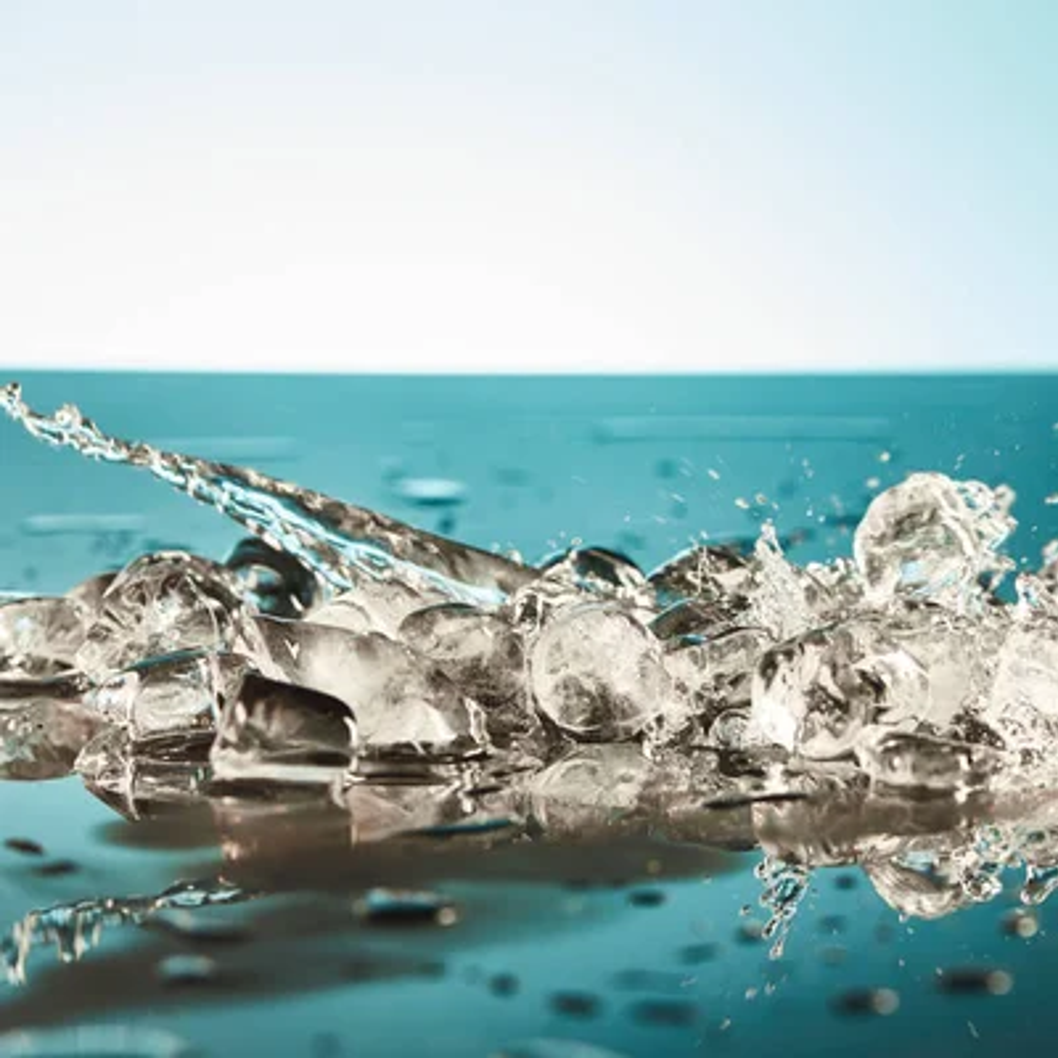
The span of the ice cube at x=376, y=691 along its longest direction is 4.3 centimeters.
